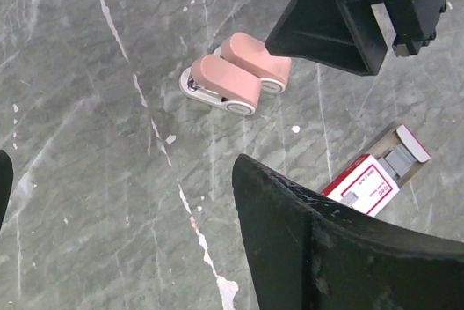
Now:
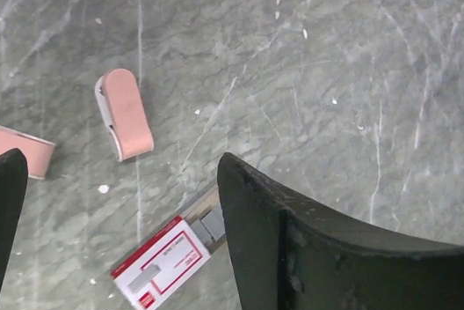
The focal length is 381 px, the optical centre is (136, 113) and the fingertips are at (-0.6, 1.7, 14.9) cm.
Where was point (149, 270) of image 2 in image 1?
[348, 197]
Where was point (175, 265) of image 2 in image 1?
[370, 194]
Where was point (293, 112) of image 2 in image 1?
[450, 70]
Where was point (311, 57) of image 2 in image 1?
[459, 25]
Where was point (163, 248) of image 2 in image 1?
[357, 178]
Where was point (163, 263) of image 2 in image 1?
[360, 192]
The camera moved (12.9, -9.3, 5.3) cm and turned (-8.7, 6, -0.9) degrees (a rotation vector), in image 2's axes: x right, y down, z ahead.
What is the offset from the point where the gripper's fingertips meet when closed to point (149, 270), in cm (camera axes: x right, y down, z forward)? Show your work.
Match in image 1: (348, 197)
Lens distortion: small
With the camera's turn undone = (348, 197) rotated by (8.7, -6, 0.9) degrees = (294, 138)
Shift in x = 294 − 149 = 145 px
Pixels from centre = 294 − 136 = 158 px
Depth = (focal length × move right − pixels from centre × move ahead) / shift = (381 × 12.9 − 158 × 5.3) / 145 = (4914.9 − 837.4) / 145 = 4077.5 / 145 = 28.1 cm
Right of the camera = (x − centre x) × depth / focal length = (149 − 136) × 28.1 / 381 = 1.0 cm
Down from the camera = (y − centre y) × depth / focal length = (270 − 113) × 28.1 / 381 = 11.6 cm
Offset = (right, down, depth) − fingertips = (1.0, 11.6, 28.1) − (-0.6, 1.7, 14.9) = (1.6, 9.9, 13.2) cm
Would the fingertips close on that exact spot? no
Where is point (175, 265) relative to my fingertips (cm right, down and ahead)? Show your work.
Match in image 1: (370, 194)
Lens distortion: small
With the camera's turn undone = (370, 194) rotated by (8.7, -6, 0.9) degrees = (313, 135)
Shift in x = 313 − 175 = 138 px
Pixels from centre = 313 − 136 = 177 px
Depth = (focal length × move right − pixels from centre × move ahead) / shift = (381 × 12.9 − 177 × 5.3) / 138 = (4914.9 − 938.1) / 138 = 3976.8 / 138 = 28.8 cm
Right of the camera = (x − centre x) × depth / focal length = (175 − 136) × 28.8 / 381 = 2.9 cm
Down from the camera = (y − centre y) × depth / focal length = (265 − 113) × 28.8 / 381 = 11.5 cm
Offset = (right, down, depth) − fingertips = (2.9, 11.5, 28.8) − (-0.6, 1.7, 14.9) = (3.5, 9.8, 13.9) cm
Would the fingertips close on that exact spot? no
